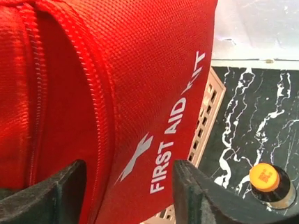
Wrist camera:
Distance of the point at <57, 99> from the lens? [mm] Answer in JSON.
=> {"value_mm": 109}
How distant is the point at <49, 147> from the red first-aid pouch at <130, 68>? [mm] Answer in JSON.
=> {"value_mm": 50}
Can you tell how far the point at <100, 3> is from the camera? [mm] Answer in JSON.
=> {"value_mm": 98}
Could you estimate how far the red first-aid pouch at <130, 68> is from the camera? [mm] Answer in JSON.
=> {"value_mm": 107}
